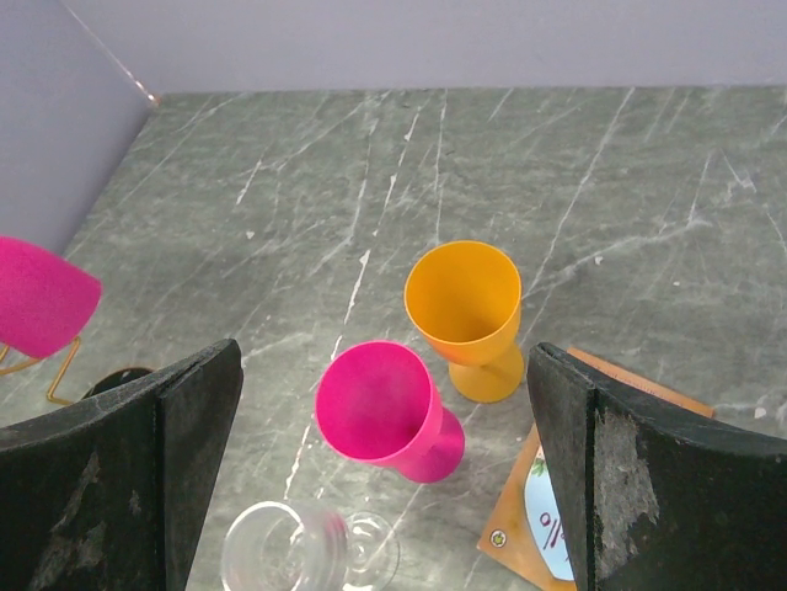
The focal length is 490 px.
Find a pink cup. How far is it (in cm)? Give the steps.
Position in the image: (51, 298)
Endpoints: (19, 349), (54, 255)
Size in pixels = √((54 - 19)² + (349 - 255)²) = 100 px
Real size ≈ 8.0 cm
Distance from the camera = focal length × real size / size in pixels = 490 × 8.0 / 100 = 39.2 cm
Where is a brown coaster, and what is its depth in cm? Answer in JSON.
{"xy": [507, 541], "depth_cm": 40.3}
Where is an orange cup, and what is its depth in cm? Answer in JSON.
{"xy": [462, 288], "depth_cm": 40.2}
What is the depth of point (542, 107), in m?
0.62
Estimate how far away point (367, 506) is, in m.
0.45
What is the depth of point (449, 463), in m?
0.44
